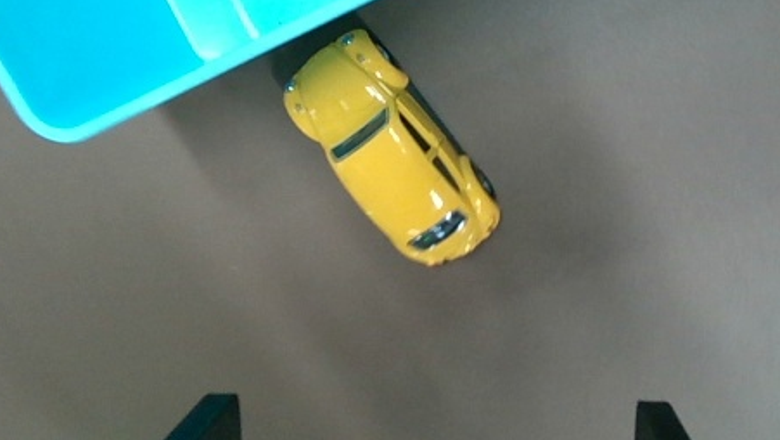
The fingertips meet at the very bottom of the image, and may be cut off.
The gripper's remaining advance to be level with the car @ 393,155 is 10.4 centimetres.
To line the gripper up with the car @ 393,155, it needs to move 2.4 centimetres left.
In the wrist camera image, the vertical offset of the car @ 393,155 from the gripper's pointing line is 6.5 centimetres up.
